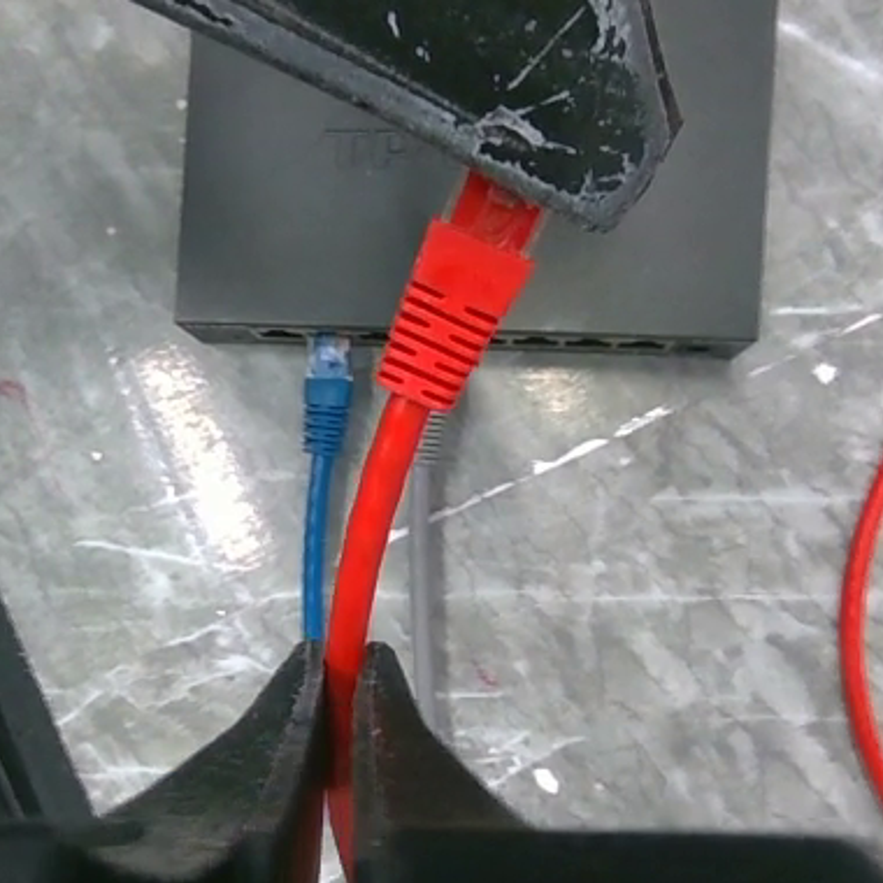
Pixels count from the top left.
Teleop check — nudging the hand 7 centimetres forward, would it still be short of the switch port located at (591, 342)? yes
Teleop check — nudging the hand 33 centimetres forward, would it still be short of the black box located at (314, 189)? no
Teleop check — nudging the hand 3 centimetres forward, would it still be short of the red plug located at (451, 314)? no
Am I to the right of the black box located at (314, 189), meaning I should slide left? yes
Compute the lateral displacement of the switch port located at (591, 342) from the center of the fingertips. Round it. right 6 centimetres
